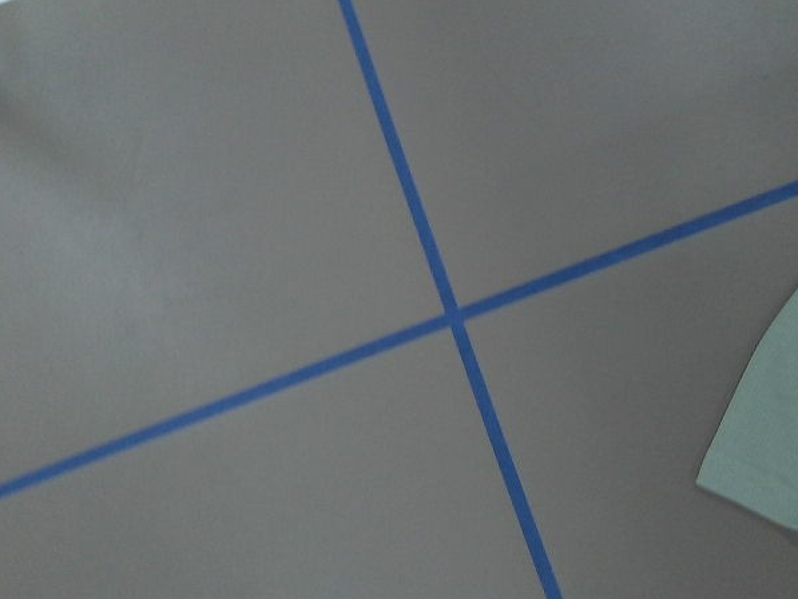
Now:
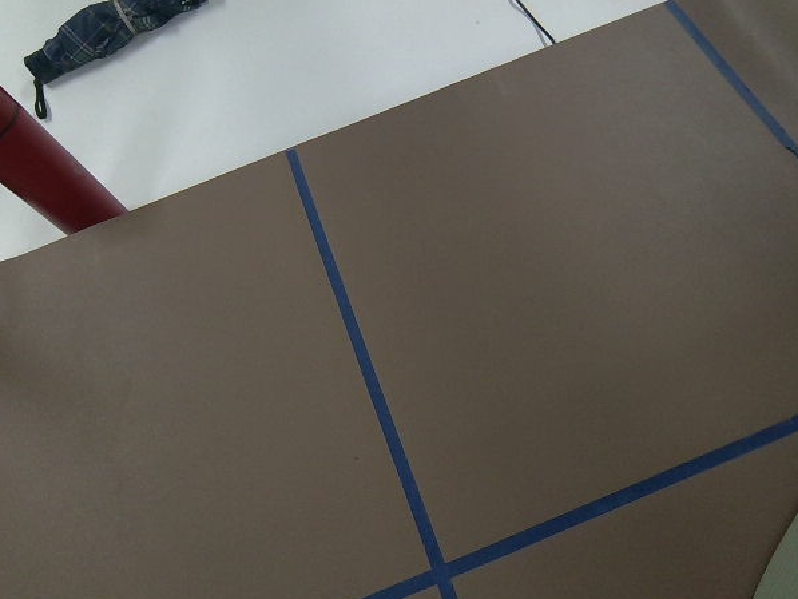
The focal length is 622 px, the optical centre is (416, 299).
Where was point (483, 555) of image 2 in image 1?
[495, 299]
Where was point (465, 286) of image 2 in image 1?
[493, 29]
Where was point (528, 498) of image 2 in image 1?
[545, 247]
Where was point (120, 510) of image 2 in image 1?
[142, 253]
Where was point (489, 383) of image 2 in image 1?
[513, 133]
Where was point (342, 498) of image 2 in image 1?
[359, 245]
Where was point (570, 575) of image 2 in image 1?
[580, 319]
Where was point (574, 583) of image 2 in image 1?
[583, 326]
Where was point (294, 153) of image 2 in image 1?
out of view
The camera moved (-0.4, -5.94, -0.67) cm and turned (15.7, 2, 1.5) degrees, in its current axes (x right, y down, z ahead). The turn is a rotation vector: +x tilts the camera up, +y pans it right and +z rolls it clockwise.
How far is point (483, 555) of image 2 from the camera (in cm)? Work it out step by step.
In image 1: (495, 299)
Lens distortion: small
With the camera's turn undone = (495, 299) rotated by (-15.7, -2, -1.5) degrees = (478, 472)
Shift in y = 472 - 555 = -83 px
Pixels from centre = 472 - 299 = 173 px
Depth = (focal length * move down - pixels from centre * move ahead) / shift = (622 * (-5.94) - 173 * (-0.67)) / (-83) = (-3694.68 - (-115.91)) / (-83) = -3578.77 / (-83) = 43.1 cm
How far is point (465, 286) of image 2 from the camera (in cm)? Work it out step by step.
In image 1: (493, 29)
Lens distortion: small
With the camera's turn undone = (493, 29) rotated by (-15.7, -2, -1.5) degrees = (462, 213)
Shift in y = 213 - 286 = -73 px
Pixels from centre = 213 - 299 = -86 px
Depth = (focal length * move down - pixels from centre * move ahead) / shift = (622 * (-5.94) - (-86) * (-0.67)) / (-73) = (-3694.68 - 57.62) / (-73) = -3752.3 / (-73) = 51.4 cm
